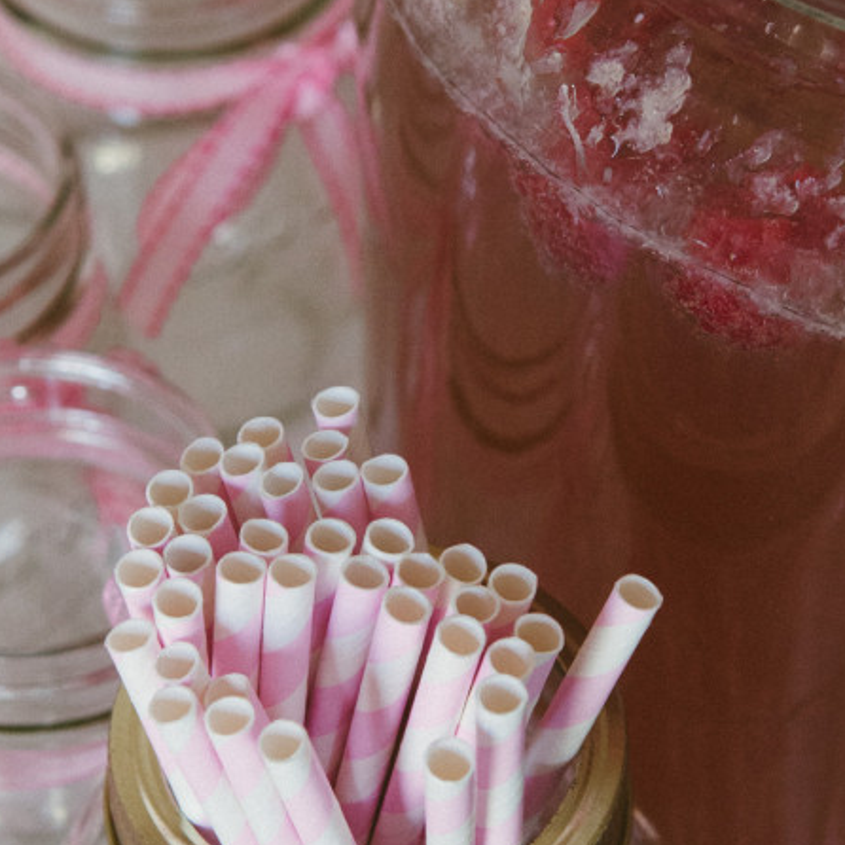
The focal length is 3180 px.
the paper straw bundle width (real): 0.070 m
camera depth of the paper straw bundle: 0.431 m
